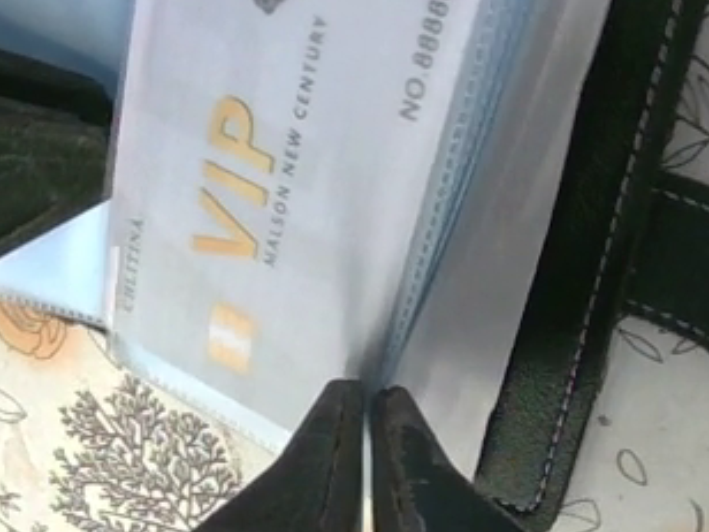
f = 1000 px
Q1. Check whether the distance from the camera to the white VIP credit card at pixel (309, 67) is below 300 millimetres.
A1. Yes.

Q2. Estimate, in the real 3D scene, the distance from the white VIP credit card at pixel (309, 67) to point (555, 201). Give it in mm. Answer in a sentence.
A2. A string stretched from the white VIP credit card at pixel (309, 67) to point (555, 201) would measure 39 millimetres.

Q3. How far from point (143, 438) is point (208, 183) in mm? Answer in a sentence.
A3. The segment joining point (208, 183) and point (143, 438) has a length of 70 millimetres.

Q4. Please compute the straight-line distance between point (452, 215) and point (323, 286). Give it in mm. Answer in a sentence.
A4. As the crow flies, point (452, 215) to point (323, 286) is 23 millimetres.

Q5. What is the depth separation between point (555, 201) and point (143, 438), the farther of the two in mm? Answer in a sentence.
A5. Behind point (555, 201), at a greater camera distance, sits point (143, 438), by 62 millimetres.

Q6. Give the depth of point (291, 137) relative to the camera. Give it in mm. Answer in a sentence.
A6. The range from the camera to point (291, 137) is 144 millimetres.

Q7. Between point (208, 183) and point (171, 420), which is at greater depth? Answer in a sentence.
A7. Comparing how far point (208, 183) and point (171, 420) are from the camera, the farther is point (171, 420).

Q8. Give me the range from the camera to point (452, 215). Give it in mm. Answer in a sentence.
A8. Seen from the camera, point (452, 215) lies at a depth of 140 millimetres.

